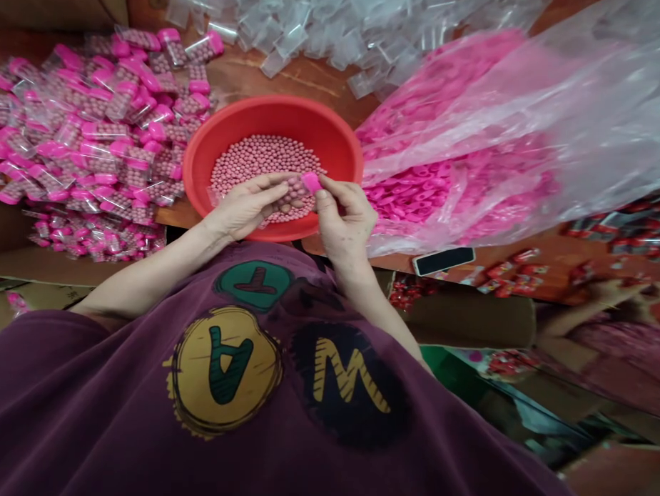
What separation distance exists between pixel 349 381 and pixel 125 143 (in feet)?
1.666

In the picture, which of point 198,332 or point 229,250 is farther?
point 229,250

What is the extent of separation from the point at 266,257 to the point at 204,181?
302mm

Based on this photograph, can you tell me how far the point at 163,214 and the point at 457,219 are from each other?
0.663m

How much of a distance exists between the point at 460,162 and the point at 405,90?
0.709ft

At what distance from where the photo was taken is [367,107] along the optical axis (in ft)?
1.762

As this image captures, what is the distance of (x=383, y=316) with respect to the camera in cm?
33.1

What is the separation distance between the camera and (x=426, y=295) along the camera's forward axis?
52.55 inches

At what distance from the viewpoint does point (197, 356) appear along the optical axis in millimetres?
123

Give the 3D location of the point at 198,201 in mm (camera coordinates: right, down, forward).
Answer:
(-233, -115, 360)

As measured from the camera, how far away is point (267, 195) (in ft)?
0.872

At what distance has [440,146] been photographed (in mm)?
469

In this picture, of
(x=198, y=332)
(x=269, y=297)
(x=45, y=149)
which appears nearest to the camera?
(x=198, y=332)

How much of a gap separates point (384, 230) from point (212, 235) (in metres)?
0.488

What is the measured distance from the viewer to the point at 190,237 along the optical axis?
0.789 ft

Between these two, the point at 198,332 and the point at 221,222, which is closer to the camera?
the point at 198,332

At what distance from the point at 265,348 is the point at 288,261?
14.2 centimetres

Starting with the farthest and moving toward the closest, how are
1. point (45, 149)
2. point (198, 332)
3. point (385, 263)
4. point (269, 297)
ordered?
1. point (385, 263)
2. point (45, 149)
3. point (269, 297)
4. point (198, 332)

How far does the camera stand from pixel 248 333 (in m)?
0.169

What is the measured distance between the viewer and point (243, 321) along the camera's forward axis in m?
0.168

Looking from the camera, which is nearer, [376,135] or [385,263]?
[376,135]

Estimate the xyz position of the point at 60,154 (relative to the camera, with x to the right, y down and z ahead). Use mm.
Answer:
(-446, -218, 246)

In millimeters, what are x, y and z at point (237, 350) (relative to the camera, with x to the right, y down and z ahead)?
(-65, 98, 153)
